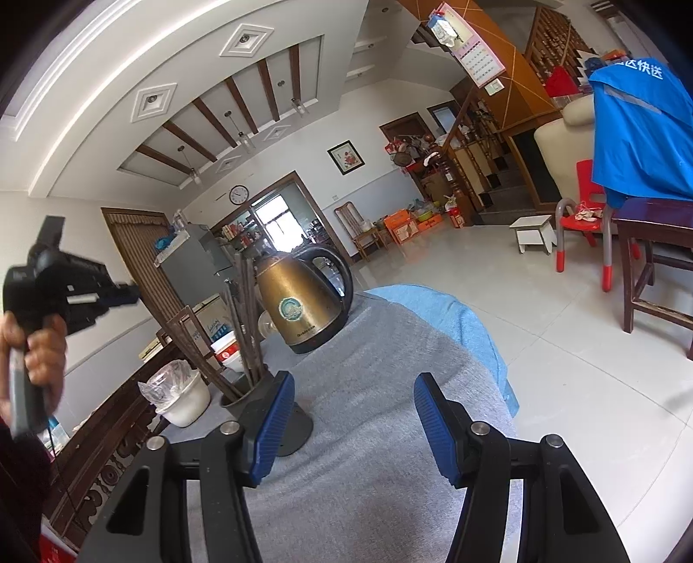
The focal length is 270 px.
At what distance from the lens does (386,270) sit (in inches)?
123.73

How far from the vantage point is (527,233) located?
143.7 cm

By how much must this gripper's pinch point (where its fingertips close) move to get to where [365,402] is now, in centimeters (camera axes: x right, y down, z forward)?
(1.6, 8.0, 17.9)

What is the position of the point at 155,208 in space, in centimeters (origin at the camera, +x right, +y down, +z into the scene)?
(-299.4, -148.9, 307.7)

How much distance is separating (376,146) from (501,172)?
105.86 inches

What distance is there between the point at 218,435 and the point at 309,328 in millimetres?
471

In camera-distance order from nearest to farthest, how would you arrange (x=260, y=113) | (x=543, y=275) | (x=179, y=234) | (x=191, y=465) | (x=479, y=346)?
(x=191, y=465) → (x=479, y=346) → (x=543, y=275) → (x=179, y=234) → (x=260, y=113)

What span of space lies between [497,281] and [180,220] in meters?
3.257

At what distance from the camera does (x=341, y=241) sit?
4610mm

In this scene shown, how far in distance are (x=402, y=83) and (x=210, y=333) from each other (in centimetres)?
553.1

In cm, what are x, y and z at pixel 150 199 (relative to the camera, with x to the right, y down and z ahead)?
(-290.2, -154.4, 281.8)

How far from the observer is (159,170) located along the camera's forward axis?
8.003 ft

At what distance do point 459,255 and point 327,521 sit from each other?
2.416 m

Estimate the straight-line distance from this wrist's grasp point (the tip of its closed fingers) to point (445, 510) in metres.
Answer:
0.130

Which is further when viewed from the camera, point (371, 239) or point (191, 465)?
point (371, 239)

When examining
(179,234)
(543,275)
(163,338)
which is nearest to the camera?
(543,275)

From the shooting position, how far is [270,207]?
4.456m

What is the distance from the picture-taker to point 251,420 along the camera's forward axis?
0.270 feet

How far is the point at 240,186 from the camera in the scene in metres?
4.079

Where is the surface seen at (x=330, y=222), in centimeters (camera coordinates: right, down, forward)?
(-36.4, -146.5, 451.1)

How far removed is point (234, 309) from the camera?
27.3 cm

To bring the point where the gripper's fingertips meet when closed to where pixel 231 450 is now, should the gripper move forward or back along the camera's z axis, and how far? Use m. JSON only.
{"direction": "back", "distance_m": 0.062}

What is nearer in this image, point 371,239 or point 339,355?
point 339,355

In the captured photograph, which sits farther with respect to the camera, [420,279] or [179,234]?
[179,234]

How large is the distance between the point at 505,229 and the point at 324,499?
8.446 ft

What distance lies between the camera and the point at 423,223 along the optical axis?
3961 millimetres

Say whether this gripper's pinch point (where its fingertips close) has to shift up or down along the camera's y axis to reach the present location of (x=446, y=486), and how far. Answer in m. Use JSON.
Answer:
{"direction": "down", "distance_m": 0.099}
